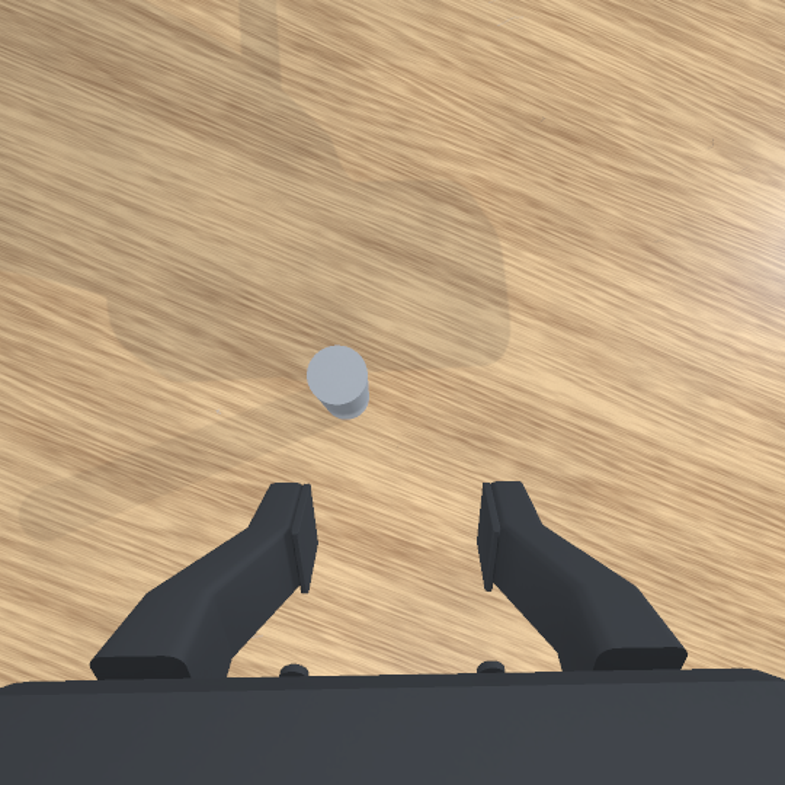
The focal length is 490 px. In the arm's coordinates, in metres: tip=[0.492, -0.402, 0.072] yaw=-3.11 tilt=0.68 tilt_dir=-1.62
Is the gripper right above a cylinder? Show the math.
Cylinder: at (339, 381)
Spot straight below the gripper: (389, 496)
Offset right in the image ≈ -0.019 m
Offset up in the image ≈ 0.041 m
Image right, in the arm's axes = (cos(yaw), sin(yaw)) = (cos(-3.11), sin(-3.11)) = (-1.000, -0.032)
Image up, in the arm's axes = (-sin(yaw), cos(yaw)) = (0.032, -1.000)
Move = offset right × image right + offset up × image up = -0.019 × (-1.000, -0.032) + 0.041 × (0.032, -1.000) = (0.020, -0.040) m
Goal = tip + move = (0.492, -0.402) + (0.020, -0.040) = (0.512, -0.442) m
Distance to move = √(0.020² + (-0.040)²) = 0.045 m
Lined up (within 0.02 m)? 0.045 ≥ 0.02, so no
